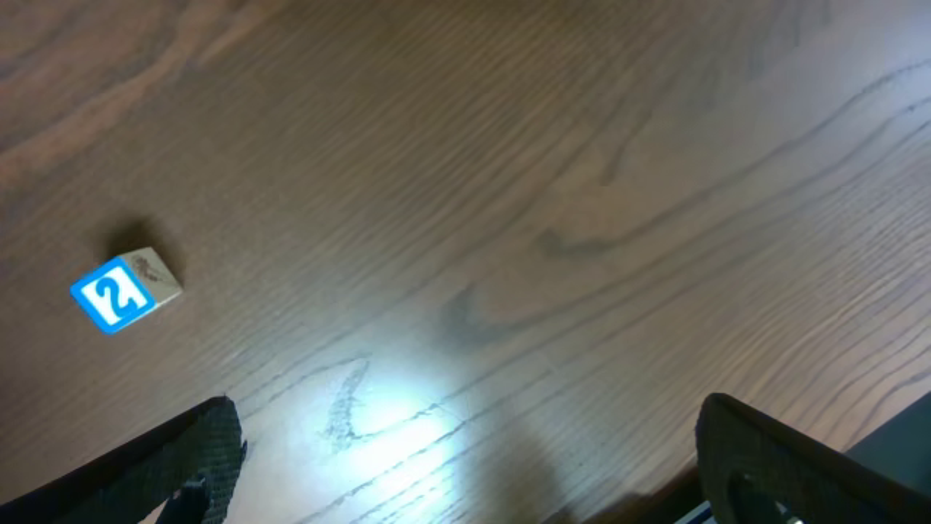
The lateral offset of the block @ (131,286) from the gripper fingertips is 16.1 cm to the left.
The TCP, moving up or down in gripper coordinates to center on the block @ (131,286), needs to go 3.5 cm down.
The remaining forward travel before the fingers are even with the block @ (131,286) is 12.9 cm.
